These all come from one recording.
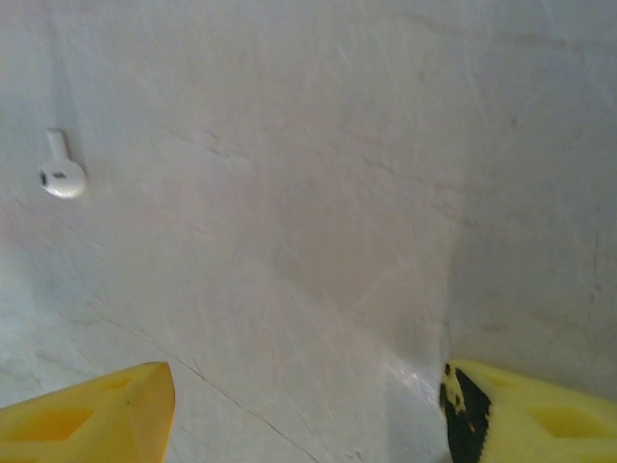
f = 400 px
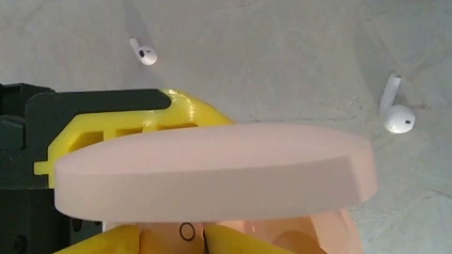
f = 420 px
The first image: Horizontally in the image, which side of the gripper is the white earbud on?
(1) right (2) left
(2)
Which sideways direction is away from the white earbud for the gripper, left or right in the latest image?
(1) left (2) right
(1)
